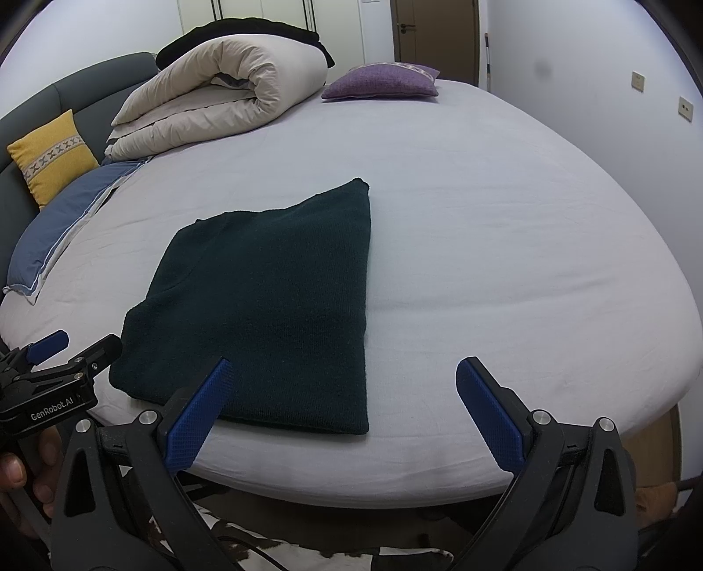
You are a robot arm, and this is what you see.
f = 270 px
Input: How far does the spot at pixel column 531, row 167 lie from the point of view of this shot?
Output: 363 mm.
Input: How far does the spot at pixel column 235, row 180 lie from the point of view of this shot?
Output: 431 mm.
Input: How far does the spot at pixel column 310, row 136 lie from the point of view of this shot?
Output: 523 mm.
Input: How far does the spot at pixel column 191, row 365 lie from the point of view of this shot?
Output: 172 mm.
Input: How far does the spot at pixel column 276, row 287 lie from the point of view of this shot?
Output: 200 mm.
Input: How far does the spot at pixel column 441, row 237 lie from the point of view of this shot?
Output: 263 mm.
